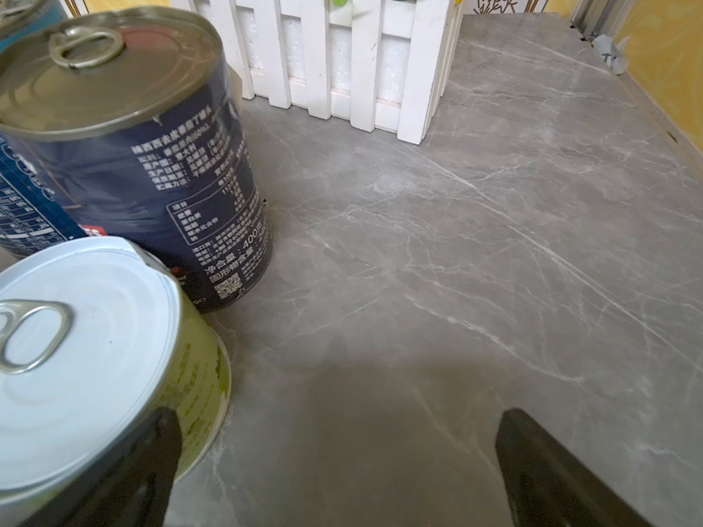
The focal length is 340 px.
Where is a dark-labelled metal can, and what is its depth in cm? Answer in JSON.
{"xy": [106, 97], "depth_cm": 10.2}
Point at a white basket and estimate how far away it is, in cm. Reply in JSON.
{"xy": [314, 55], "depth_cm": 23.9}
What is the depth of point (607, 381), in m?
0.157
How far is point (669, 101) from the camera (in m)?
0.313
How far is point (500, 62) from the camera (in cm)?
32.6
